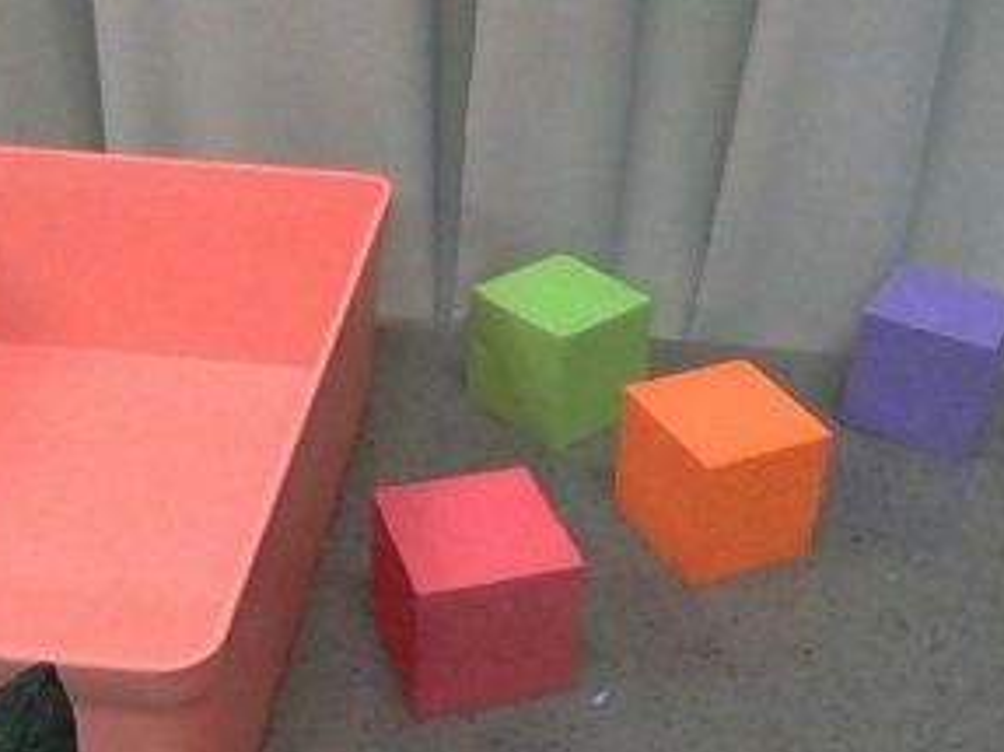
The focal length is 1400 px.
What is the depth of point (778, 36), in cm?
61.8
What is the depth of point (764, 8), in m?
0.613
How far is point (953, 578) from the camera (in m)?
0.574
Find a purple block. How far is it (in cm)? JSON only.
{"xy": [939, 330], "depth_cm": 62.3}
